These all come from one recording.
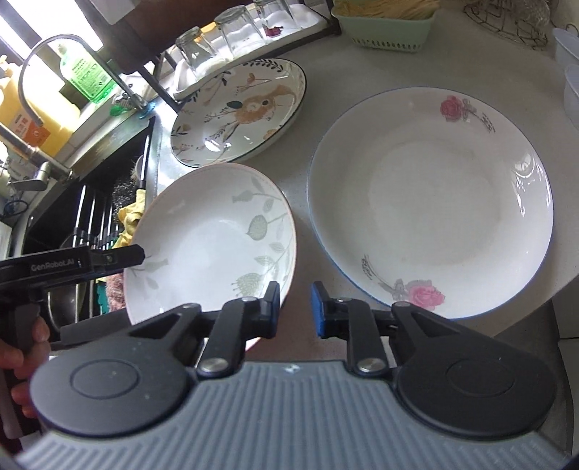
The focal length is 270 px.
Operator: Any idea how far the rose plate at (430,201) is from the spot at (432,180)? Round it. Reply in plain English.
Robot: 2cm or so.
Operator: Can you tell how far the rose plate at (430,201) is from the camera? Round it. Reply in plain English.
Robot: Roughly 19cm.
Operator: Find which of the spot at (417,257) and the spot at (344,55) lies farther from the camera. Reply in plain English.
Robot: The spot at (344,55) is deeper.
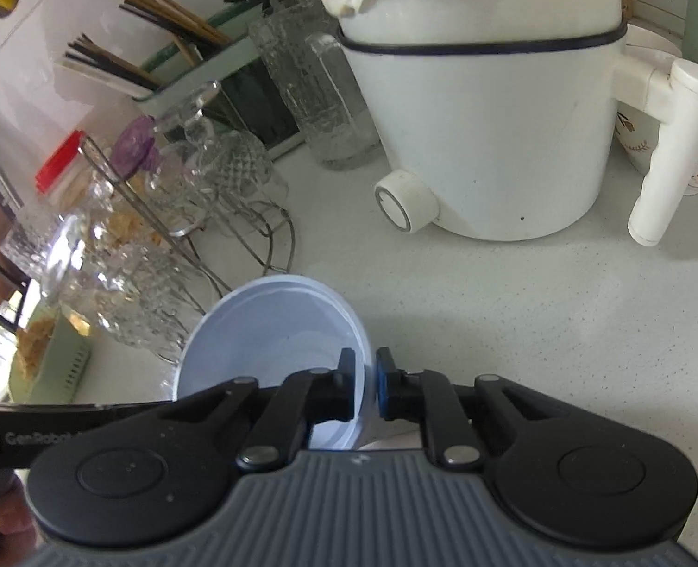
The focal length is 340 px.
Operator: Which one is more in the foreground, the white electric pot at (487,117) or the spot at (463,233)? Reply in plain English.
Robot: The nearer one is the white electric pot at (487,117).
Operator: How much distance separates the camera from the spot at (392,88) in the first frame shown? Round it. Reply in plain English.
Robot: I'd estimate 26cm.
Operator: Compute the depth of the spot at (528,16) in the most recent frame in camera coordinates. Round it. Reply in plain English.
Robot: Maybe 8cm.
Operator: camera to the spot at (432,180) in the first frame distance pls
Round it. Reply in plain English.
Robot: Roughly 20cm.
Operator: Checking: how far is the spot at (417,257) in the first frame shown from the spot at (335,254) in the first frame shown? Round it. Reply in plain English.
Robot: That's roughly 6cm.
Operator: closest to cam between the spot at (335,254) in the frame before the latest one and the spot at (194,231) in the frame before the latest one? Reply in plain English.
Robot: The spot at (335,254) in the frame before the latest one is closer.
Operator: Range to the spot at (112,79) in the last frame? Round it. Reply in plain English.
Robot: 22cm or so.
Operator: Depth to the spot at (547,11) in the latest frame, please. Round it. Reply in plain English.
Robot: Its depth is about 8cm.
